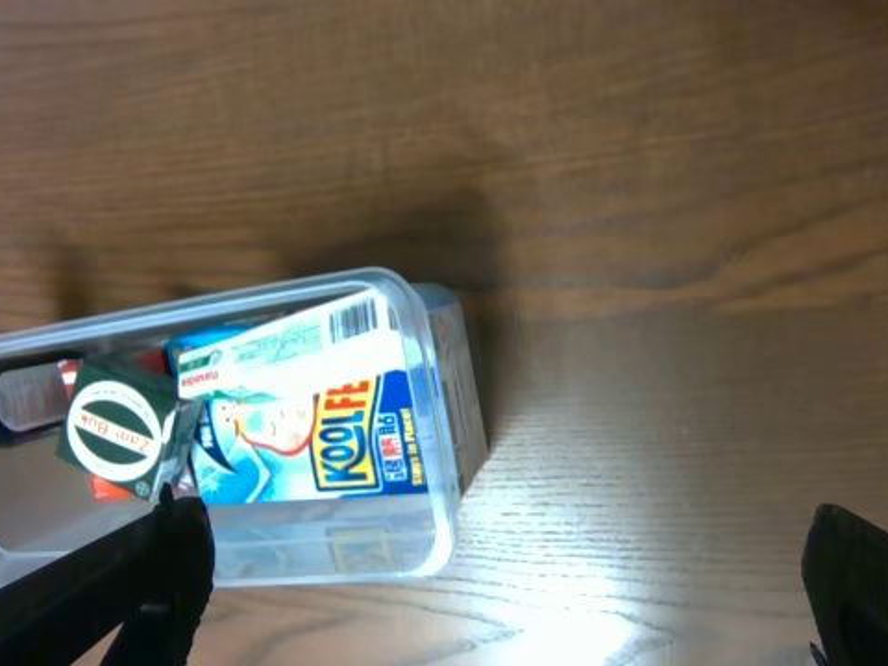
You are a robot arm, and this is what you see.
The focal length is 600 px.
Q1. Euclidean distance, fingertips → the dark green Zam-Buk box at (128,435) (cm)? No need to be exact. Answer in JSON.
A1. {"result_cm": 31}

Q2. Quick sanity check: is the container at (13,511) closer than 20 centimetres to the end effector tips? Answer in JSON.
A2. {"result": false}

